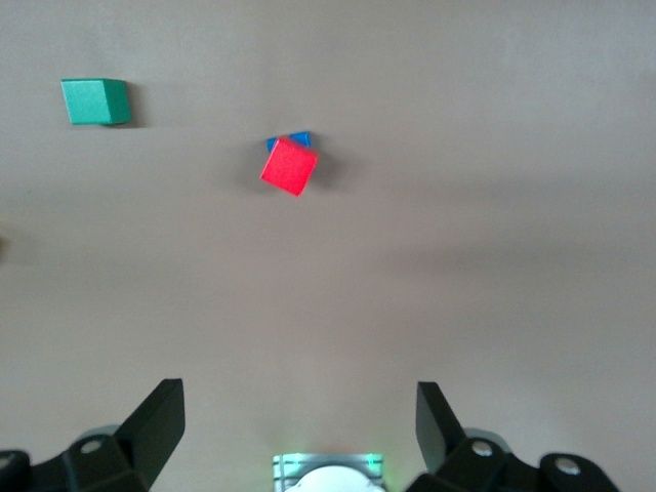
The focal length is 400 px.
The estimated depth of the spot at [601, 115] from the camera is 51 cm.
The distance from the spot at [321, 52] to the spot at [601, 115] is 37 cm.
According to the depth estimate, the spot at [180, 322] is 61 cm from the camera.
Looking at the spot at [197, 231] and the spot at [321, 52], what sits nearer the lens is the spot at [321, 52].
